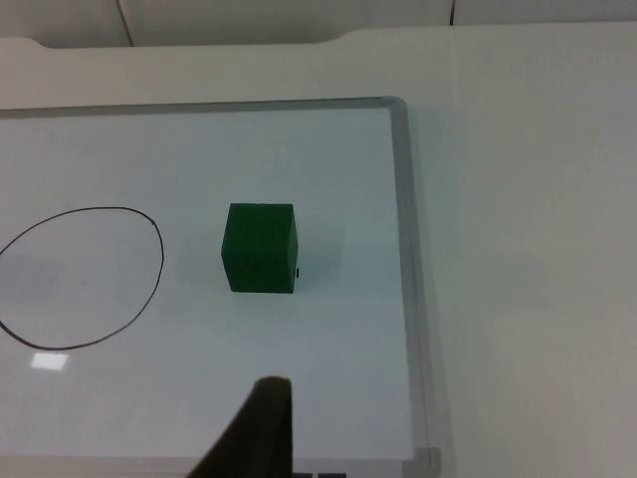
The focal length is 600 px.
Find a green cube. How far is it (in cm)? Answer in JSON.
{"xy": [261, 248], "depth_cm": 43.1}
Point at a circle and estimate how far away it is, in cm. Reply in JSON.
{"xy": [85, 280], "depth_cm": 49.0}
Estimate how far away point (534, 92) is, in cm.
60.8
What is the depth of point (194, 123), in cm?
61.1
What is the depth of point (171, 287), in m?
0.48
